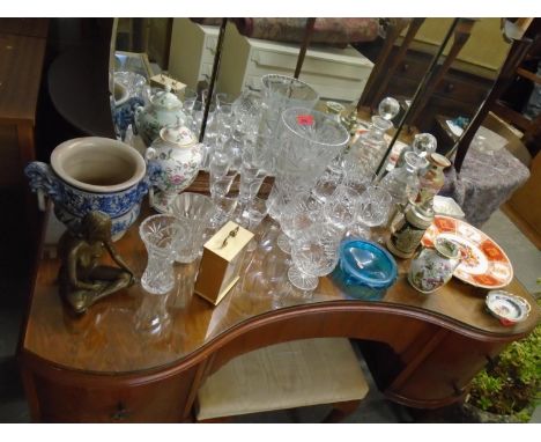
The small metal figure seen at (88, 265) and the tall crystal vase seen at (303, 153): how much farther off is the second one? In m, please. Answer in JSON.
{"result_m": 0.25}
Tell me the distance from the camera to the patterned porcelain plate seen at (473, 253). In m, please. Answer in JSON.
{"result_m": 1.38}
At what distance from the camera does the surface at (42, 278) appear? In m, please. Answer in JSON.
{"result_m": 1.02}
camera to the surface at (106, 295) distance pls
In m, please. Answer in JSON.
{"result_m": 1.02}
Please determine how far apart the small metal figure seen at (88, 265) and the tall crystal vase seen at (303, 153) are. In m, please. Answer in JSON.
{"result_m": 0.50}
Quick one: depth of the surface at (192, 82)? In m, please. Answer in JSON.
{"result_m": 1.28}
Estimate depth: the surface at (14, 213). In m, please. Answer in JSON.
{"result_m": 1.89}
